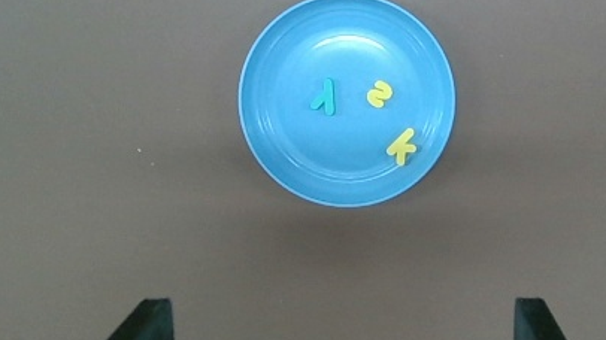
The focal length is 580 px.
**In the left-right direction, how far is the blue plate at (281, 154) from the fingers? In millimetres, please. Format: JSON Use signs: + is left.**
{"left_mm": 85}

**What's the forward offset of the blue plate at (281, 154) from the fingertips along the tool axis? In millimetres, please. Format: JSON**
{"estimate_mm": 380}

